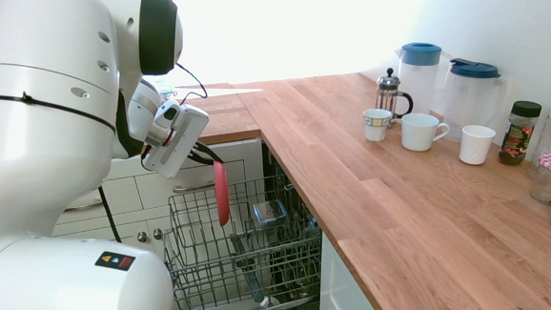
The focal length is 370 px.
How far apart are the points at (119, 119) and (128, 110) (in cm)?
9.5
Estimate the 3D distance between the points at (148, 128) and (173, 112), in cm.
11.1
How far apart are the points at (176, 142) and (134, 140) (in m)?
0.183
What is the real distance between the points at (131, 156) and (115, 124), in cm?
12.1
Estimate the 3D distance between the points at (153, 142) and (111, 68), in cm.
33.6
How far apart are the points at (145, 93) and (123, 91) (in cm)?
15.8
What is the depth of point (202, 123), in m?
0.965
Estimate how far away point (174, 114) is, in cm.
91.4
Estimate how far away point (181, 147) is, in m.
0.972
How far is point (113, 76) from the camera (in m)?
0.612
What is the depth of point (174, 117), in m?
0.917
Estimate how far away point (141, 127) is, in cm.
79.5
